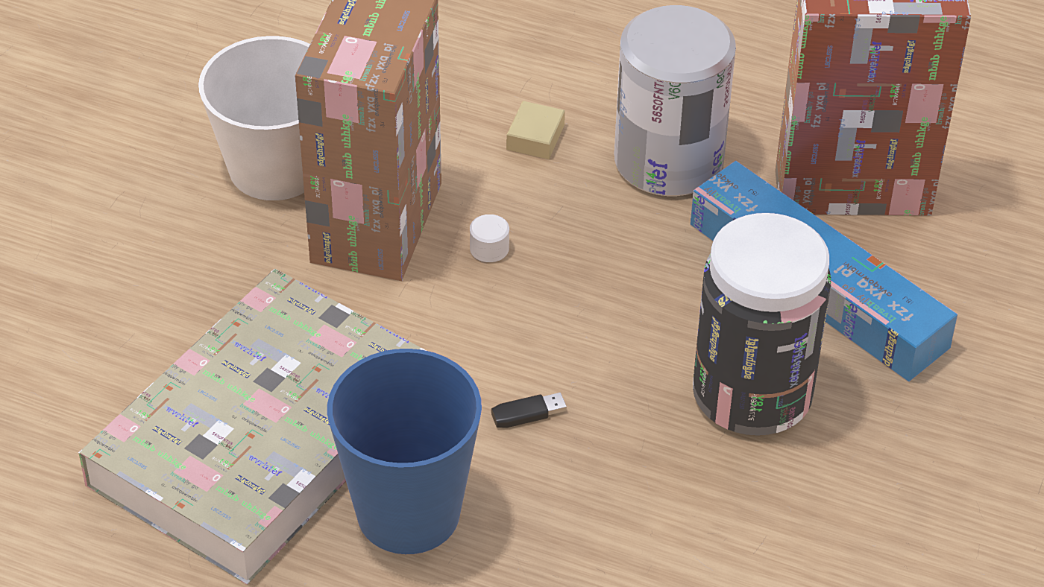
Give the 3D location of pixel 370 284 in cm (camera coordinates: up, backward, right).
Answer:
(0.5, -151.7, -9.7)

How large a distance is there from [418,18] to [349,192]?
4.61 inches

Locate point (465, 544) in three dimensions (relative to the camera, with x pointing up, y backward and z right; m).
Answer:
(-0.146, -1.379, -0.033)

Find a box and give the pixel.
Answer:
[869,103]

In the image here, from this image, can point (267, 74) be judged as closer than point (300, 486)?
No

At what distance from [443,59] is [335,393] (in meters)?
0.405

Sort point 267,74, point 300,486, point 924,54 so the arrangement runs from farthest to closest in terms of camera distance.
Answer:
1. point 267,74
2. point 924,54
3. point 300,486

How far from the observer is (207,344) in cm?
143.8

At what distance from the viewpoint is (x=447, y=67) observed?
1.658 meters

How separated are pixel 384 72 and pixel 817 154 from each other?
11.73 inches

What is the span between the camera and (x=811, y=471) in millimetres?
1418

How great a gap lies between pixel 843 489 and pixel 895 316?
121 mm

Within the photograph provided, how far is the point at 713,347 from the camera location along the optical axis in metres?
1.393

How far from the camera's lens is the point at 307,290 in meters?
1.469

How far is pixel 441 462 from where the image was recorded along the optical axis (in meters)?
1.299

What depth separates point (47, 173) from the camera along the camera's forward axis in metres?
1.582

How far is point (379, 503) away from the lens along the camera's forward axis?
133.0 cm

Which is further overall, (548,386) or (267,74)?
(267,74)
